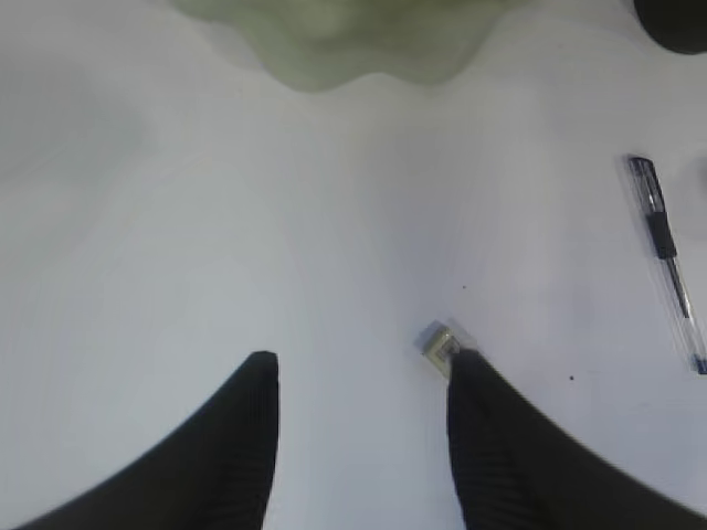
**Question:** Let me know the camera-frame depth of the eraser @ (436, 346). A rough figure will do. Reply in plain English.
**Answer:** The range from the camera to the eraser @ (436, 346) is 331 millimetres.

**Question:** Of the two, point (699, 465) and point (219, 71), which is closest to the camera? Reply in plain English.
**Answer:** In the comparison between point (699, 465) and point (219, 71), the closer to the camera is point (219, 71).

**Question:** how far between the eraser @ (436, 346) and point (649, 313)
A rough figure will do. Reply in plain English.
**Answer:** The vector from the eraser @ (436, 346) to point (649, 313) has a length of 144 millimetres.

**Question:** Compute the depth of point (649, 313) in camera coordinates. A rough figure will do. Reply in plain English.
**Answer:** The z-distance from the camera to point (649, 313) is 355 millimetres.

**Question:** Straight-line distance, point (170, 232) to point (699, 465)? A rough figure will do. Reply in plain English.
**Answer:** Measured in 3D, the distance from point (170, 232) to point (699, 465) is 377 millimetres.

